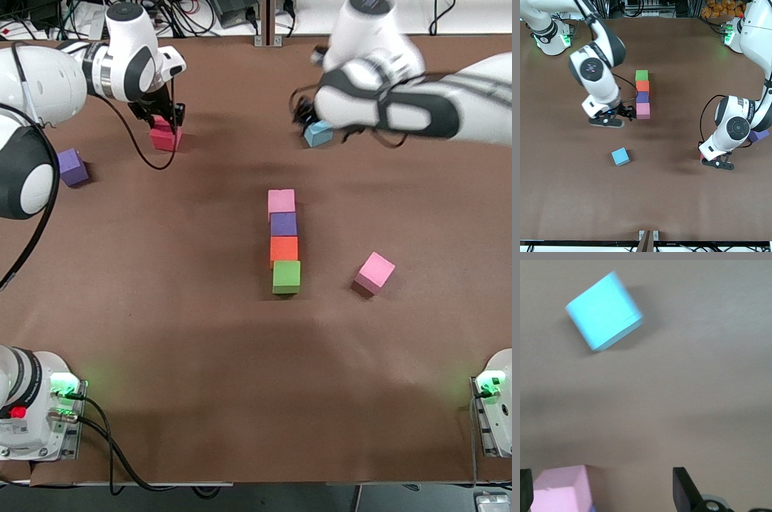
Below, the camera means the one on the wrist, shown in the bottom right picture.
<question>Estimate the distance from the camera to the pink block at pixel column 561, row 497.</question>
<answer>around 27 centimetres</answer>
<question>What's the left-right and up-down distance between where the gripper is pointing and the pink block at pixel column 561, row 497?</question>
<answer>5 centimetres to the left and 8 centimetres down</answer>
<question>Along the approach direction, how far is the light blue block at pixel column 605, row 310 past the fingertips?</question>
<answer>around 10 centimetres</answer>
